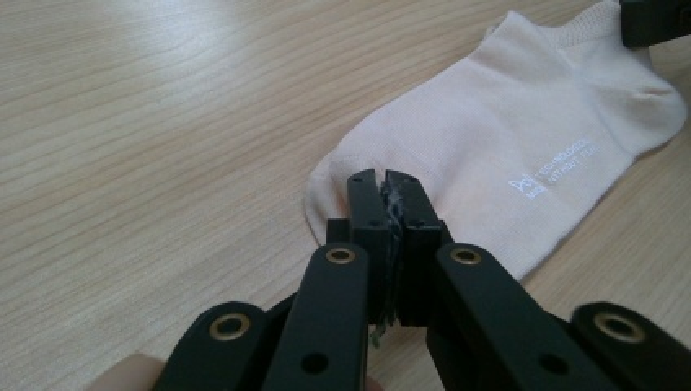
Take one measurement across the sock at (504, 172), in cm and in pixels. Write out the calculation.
Actual span ≈ 8.7 cm
Edge pixels: (435, 77), (556, 243)
Span in the image = √((556 - 435)² + (243 - 77)²) = 205 px
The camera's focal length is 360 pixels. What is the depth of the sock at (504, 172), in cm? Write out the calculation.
Depth = focal length × actual span / span in the image = 360 × 8.7 / 205 = 15.3 cm
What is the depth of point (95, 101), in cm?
14.0
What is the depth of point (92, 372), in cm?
9.6
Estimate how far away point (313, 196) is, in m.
0.125
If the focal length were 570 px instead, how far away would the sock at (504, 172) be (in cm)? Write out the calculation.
Depth = focal length × actual span / span in the image = 570 × 8.7 / 205 = 24.2 cm
